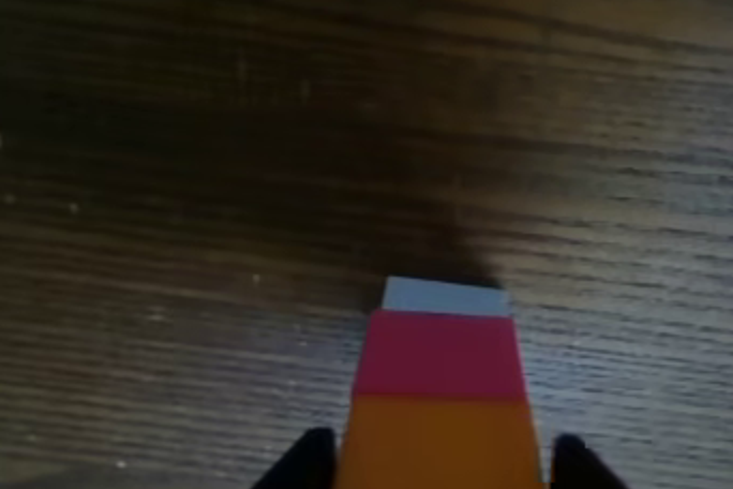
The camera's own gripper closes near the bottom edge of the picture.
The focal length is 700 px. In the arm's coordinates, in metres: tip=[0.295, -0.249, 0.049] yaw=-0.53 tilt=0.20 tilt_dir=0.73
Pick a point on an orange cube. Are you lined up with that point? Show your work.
Orange cube: pixel (438, 487)
Where the gripper would land: (434, 475)
Offset right in the image ~ 0.000 m
Offset up in the image ~ 0.004 m
Image right, in the arm's axes = (cos(yaw), sin(yaw)) = (cos(-0.53), sin(-0.53)) = (0.863, -0.506)
Image up, in the arm's axes = (-sin(yaw), cos(yaw)) = (0.506, 0.863)
Move = offset right * image right + offset up * image up = 0.000 * (0.863, -0.506) + 0.004 * (0.506, 0.863) = (0.002, 0.003) m
Target = tip + move = (0.295, -0.249) + (0.002, 0.003) = (0.297, -0.246) m
Distance to move = sqrt(0.002**2 + 0.003**2) = 0.004 m
Lined up (within 0.02 m)? 0.004 < 0.02, so yes
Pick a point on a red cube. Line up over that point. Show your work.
Red cube: pixel (438, 357)
Where the gripper would land: (434, 475)
Offset right in the image ~ 0.000 m
Offset up in the image ~ 0.006 m
Image right, in the arm's axes = (cos(yaw), sin(yaw)) = (cos(-0.53), sin(-0.53)) = (0.863, -0.506)
Image up, in the arm's axes = (-sin(yaw), cos(yaw)) = (0.506, 0.863)
Move = offset right * image right + offset up * image up = 0.000 * (0.863, -0.506) + 0.006 * (0.506, 0.863) = (0.003, 0.005) m
Target = tip + move = (0.295, -0.249) + (0.003, 0.005) = (0.298, -0.244) m
Distance to move = sqrt(0.003**2 + 0.005**2) = 0.006 m
Lined up before moving (within 0.02 m)? 0.006 < 0.02, so yes
